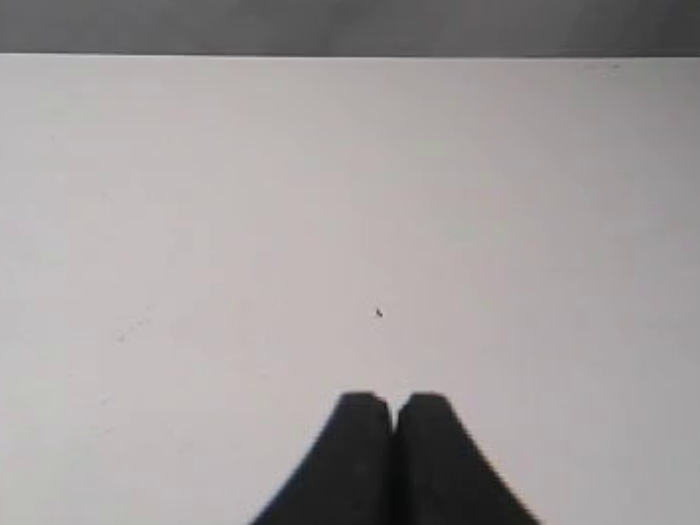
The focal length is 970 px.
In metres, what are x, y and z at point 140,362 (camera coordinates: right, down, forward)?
(-0.086, 0.041, 0.406)

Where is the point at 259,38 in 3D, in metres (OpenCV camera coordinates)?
(-0.084, -0.208, 0.902)

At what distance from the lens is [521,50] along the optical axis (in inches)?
35.64

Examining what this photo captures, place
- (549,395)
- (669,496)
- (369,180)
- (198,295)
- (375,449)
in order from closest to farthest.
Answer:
(375,449) → (669,496) → (549,395) → (198,295) → (369,180)

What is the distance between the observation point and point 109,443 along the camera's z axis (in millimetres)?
369

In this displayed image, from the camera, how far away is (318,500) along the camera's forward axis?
0.089m

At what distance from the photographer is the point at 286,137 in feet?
1.852

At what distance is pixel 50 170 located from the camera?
1.751ft

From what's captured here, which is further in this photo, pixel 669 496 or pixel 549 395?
pixel 549 395

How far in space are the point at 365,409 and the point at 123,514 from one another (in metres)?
0.254

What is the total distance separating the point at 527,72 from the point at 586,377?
296mm

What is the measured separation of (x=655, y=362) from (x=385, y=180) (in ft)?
0.597

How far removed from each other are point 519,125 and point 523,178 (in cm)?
6.2

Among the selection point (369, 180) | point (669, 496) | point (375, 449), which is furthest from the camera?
point (369, 180)

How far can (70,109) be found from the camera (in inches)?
23.36

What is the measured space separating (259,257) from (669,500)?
21.6 centimetres

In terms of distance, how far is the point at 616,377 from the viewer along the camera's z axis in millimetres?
398

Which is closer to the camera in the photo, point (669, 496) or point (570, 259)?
point (669, 496)

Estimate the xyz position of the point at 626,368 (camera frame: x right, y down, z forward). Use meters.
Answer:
(0.115, 0.044, 0.403)

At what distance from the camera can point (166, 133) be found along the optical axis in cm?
56.7

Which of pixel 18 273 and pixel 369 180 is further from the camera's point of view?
pixel 369 180

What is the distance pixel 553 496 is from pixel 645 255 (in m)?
0.164

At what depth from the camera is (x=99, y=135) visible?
56.5 cm
